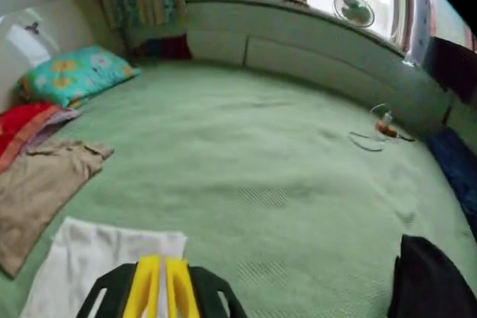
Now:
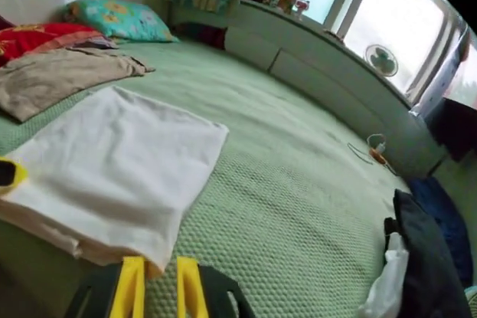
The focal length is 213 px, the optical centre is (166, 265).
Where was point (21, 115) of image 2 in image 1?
[9, 269]
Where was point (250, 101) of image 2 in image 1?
[221, 148]
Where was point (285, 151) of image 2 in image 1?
[260, 226]
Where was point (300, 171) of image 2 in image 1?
[278, 253]
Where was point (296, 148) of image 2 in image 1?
[277, 208]
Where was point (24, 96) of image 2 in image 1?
[5, 245]
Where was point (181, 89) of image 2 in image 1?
[139, 177]
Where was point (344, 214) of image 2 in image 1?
[333, 296]
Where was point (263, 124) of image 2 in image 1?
[234, 190]
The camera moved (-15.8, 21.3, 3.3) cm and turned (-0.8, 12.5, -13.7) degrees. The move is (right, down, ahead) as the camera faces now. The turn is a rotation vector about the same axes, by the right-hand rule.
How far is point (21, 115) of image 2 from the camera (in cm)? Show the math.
Match in image 1: (9, 269)
Lens distortion: too large to triangulate
Depth ≈ 31.6 cm
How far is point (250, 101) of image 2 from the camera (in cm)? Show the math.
Match in image 1: (221, 148)
Lens distortion: too large to triangulate
Depth ≈ 52.9 cm
